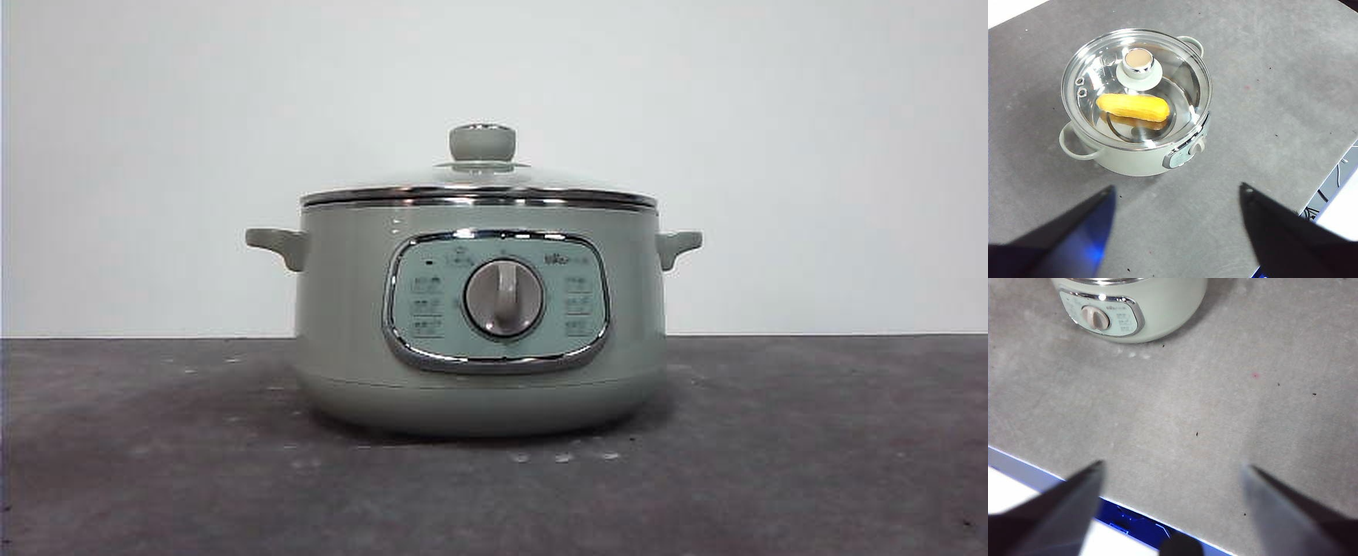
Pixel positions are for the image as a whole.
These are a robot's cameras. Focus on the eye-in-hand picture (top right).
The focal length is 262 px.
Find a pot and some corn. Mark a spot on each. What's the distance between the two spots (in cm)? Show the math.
Pot: pixel (1136, 159), depth ≈ 40.0 cm
Corn: pixel (1132, 107), depth ≈ 45.0 cm
Difference in the image plane ≈ 8.7 cm
Depth difference = 45.0 − 40.0 = 5.0 cm
Distance = √(difference in the image plane² + depth difference²) = √(8.7² + 5.0²) = 10.0 cm
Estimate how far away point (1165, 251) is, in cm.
44.7
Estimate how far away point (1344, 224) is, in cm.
49.1
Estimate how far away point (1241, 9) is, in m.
0.73
